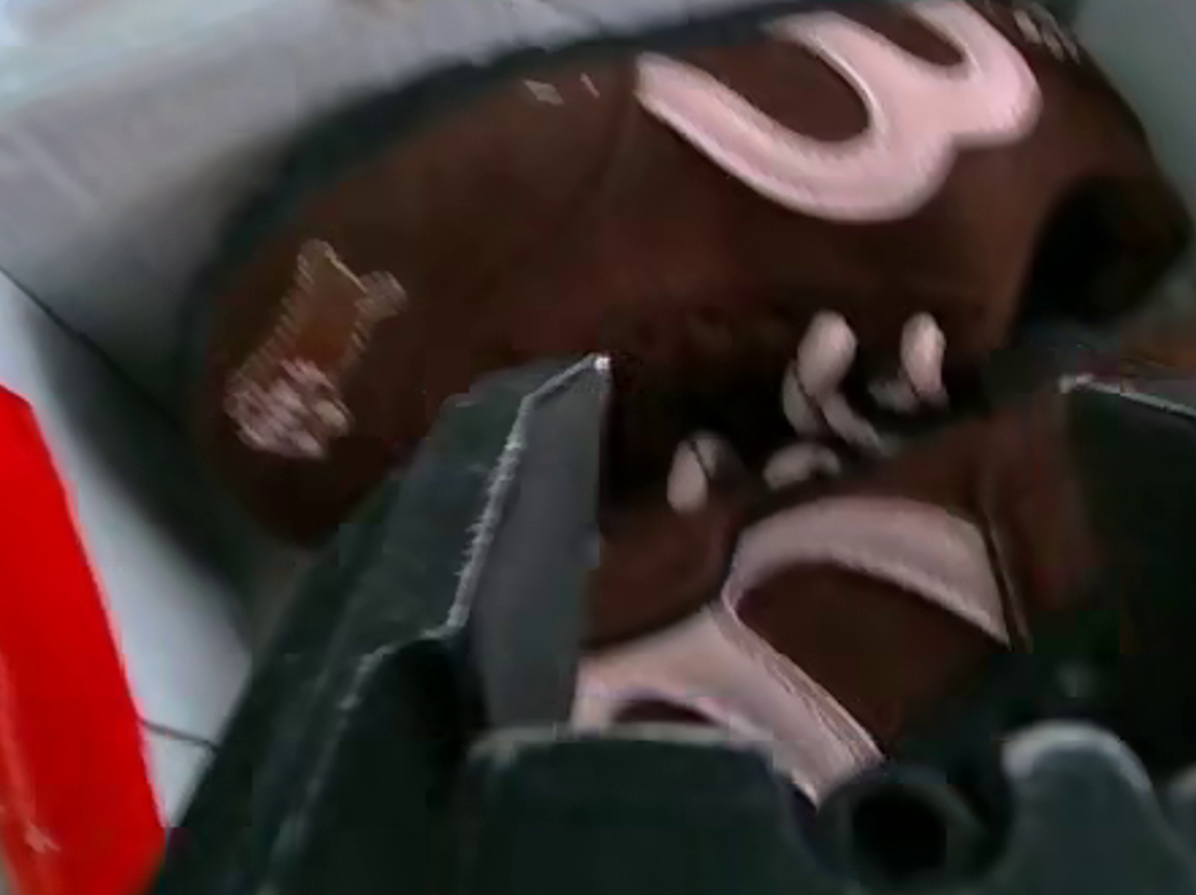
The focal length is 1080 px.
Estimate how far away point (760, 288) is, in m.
0.158
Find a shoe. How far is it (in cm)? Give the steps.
Position in the image: (896, 153)
Opposite edges: (194, 347), (1152, 160)
Size in pixels = √((1152 - 194)² + (347 - 160)²) = 976 px
Actual size ≈ 15.7 cm
Depth = focal length · actual size / size in pixels = 1080 · 15.7 / 976 = 17.4 cm
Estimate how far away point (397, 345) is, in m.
0.147
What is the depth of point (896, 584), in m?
0.137
